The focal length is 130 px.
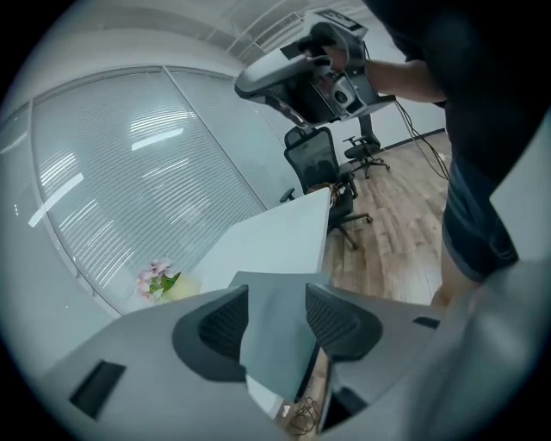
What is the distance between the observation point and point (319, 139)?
3.285 ft

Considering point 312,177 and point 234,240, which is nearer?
point 234,240

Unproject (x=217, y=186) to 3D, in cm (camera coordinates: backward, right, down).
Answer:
(-77.3, -37.4, -22.6)

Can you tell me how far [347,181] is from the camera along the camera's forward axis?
1006 mm

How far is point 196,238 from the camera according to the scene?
24.42 inches

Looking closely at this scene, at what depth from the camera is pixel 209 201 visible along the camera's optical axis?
71.5cm

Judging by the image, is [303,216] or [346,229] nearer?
[303,216]

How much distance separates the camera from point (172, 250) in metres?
0.519

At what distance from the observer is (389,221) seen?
96.0 cm

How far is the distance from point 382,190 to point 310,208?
1535 mm

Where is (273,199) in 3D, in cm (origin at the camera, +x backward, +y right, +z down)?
(-117.3, -2.4, -20.6)

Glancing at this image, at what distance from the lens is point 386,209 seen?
107.3 cm

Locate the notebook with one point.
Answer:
[280,336]

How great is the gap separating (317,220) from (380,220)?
114.4 centimetres

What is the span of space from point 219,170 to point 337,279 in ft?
3.816

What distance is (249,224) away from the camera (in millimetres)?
601

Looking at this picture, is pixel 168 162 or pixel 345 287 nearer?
pixel 168 162

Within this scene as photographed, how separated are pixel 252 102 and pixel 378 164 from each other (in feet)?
6.586
